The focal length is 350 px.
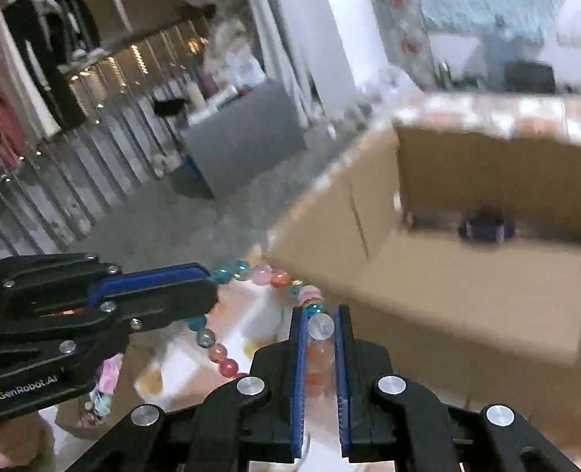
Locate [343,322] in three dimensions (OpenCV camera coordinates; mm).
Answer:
(17, 28, 109)

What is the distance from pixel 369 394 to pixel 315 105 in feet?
6.916

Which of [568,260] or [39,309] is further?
[568,260]

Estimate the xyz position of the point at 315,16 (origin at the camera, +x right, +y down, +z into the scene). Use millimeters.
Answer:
(107, -1180, 1592)

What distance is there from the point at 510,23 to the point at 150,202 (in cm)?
246.9

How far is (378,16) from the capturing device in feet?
5.907

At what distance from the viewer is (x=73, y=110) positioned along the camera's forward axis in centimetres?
147.0

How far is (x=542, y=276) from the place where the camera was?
25.6 centimetres

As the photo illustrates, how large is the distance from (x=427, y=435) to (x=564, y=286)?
0.915 feet

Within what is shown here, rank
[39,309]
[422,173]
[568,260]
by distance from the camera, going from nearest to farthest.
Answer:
[39,309] → [568,260] → [422,173]

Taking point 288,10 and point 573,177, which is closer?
point 573,177

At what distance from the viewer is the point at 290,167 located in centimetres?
170.5

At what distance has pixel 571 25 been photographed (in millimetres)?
1176

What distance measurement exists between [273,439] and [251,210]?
147.8cm

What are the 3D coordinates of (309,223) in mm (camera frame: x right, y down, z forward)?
(15, -10, 270)

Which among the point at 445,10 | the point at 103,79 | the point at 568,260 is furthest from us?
the point at 103,79

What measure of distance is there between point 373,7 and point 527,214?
2043 mm

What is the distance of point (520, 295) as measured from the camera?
25.4cm

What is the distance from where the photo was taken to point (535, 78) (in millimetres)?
1255

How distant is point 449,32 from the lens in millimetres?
1690

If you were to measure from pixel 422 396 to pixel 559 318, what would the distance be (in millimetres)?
242

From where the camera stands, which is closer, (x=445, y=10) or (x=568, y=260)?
(x=568, y=260)

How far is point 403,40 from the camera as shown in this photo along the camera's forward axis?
177.5 cm
